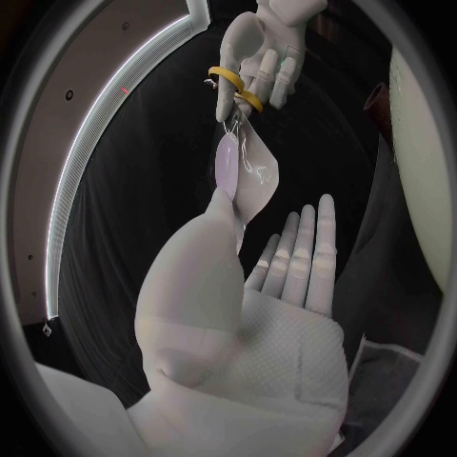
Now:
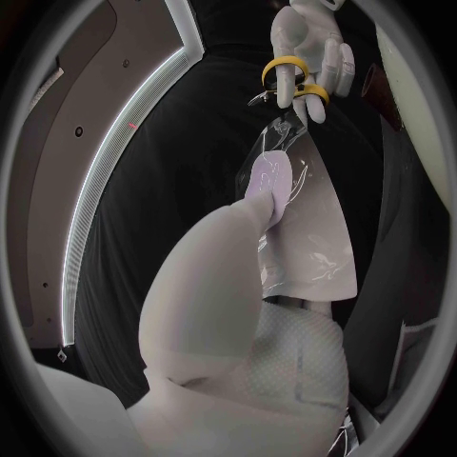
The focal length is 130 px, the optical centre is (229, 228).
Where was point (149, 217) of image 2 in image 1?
[136, 187]
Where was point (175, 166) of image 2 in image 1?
[166, 137]
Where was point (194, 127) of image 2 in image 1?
[189, 98]
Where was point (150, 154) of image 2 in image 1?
[141, 122]
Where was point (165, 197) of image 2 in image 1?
[153, 168]
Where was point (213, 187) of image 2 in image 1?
[203, 163]
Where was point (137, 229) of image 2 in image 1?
[123, 199]
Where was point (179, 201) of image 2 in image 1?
[167, 173]
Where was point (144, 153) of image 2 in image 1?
[134, 120]
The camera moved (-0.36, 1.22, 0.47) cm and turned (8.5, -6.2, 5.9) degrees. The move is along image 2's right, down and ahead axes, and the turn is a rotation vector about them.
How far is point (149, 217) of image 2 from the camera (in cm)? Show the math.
Same point in image 1: (136, 187)
Lens distortion: too large to triangulate
Depth by eye ≈ 59.4 cm
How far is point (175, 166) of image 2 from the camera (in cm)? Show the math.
Same point in image 1: (166, 137)
Lens distortion: too large to triangulate
Depth by eye ≈ 61.2 cm
